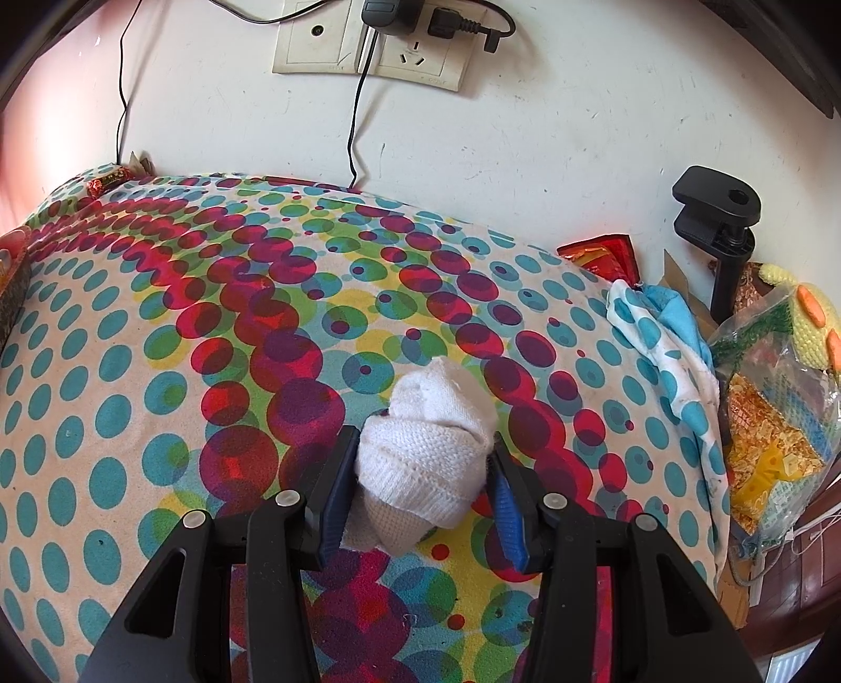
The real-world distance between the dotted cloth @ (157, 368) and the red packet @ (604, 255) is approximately 13 in.
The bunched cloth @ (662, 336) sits 7 in from the camera.
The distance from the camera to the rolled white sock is 3 in.
